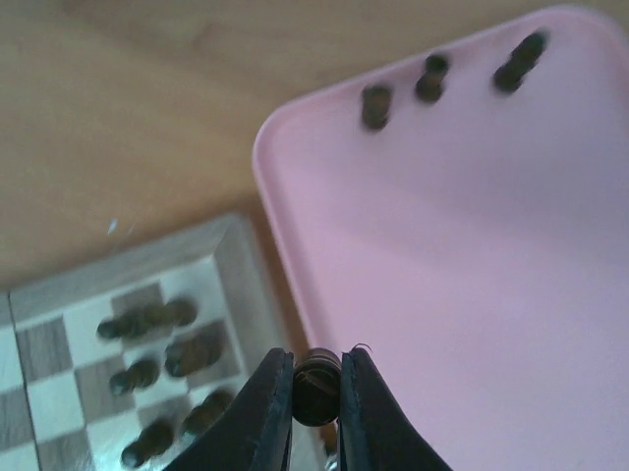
The surface at (337, 273) and the surface at (170, 160): distance? Measure in cm. Just the number.
13.0
How far off is the surface at (583, 140) from whoever took this picture? Measure in cm. Just the number.
22.0
is the surface at (26, 33) behind the surface at (341, 126) depth-wise
(yes/no)
Yes.
What's the range from the camera to the surface at (592, 166)? Measure in cm. Just the number.
21.8
What's the camera depth reading for the surface at (420, 245)? Measure in cm. Just the number.
22.2
what depth is the surface at (170, 160) at
Measure in cm. Just the number.
24.9
Taking depth into account, what's the distance between the surface at (341, 126) and the surface at (420, 245)? Measure in cm. Just the number.
8.7
